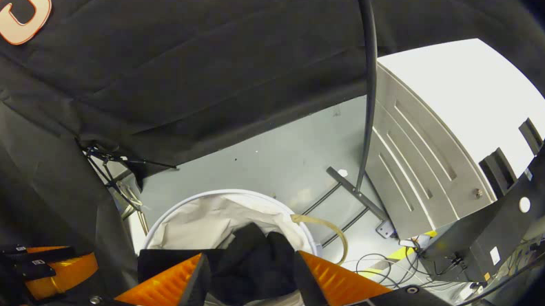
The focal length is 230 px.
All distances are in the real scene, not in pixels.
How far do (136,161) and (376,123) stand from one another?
115.6 cm

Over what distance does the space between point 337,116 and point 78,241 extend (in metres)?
1.48

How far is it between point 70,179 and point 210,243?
30.76 inches

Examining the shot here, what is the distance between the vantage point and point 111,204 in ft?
2.99

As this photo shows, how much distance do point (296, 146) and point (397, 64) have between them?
2.442 ft

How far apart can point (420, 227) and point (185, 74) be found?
3.390 feet

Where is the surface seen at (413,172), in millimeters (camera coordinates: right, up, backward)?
(372, -54, -487)

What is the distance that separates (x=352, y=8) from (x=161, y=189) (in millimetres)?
1468

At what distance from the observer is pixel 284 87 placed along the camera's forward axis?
1.00 m

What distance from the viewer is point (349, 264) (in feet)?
2.44

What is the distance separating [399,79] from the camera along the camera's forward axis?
1.258 feet

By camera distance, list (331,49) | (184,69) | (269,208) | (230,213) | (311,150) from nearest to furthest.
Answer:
1. (269,208)
2. (230,213)
3. (184,69)
4. (331,49)
5. (311,150)

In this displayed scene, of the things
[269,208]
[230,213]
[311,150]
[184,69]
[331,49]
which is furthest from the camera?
[311,150]

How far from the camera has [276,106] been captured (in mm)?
1088

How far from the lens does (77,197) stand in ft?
2.33

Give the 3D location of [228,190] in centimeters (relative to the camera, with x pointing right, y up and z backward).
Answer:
(-9.9, -9.7, -48.6)

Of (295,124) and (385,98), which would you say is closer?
(385,98)

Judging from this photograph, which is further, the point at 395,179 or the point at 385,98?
the point at 395,179

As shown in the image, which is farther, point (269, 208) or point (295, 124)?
point (295, 124)

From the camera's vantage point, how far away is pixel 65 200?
24.94 inches

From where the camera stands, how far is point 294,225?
40.7 centimetres

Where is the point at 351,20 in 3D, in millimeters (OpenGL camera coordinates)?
(379, 668, -761)

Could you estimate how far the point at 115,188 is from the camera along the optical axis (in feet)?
3.15
